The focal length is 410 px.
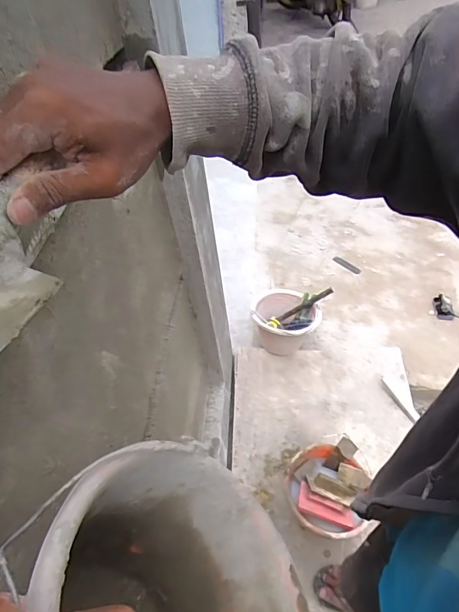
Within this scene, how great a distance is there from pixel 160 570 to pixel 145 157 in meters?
0.386

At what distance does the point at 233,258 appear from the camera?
1838 millimetres

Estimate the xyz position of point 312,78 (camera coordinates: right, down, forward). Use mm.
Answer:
(58, -158, 287)

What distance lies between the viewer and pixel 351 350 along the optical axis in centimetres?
148.1

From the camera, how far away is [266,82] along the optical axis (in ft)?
0.904

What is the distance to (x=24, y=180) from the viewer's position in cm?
24.4

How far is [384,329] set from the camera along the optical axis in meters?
1.558

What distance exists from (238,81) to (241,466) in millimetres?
1124

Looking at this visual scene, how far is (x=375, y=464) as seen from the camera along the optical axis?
4.104 ft

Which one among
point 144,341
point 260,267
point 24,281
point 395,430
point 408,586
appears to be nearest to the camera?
point 24,281

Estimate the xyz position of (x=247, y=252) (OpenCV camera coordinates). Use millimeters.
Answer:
(82, -242, 1858)

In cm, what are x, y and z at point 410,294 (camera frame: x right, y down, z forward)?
(76.6, -4.5, 171.8)

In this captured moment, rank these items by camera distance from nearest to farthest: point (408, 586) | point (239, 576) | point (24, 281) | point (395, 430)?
point (24, 281) → point (408, 586) → point (239, 576) → point (395, 430)

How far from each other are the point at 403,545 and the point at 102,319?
16.10 inches

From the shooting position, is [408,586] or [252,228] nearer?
[408,586]

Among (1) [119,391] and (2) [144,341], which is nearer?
(1) [119,391]

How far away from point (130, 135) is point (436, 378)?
1.454 meters

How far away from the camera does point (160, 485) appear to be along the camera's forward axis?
37.6cm

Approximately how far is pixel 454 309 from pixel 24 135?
1.719 meters

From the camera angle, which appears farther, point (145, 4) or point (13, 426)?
point (145, 4)

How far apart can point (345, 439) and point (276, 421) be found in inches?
10.63

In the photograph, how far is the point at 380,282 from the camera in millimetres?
1728

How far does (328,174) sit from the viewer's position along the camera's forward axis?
0.343m
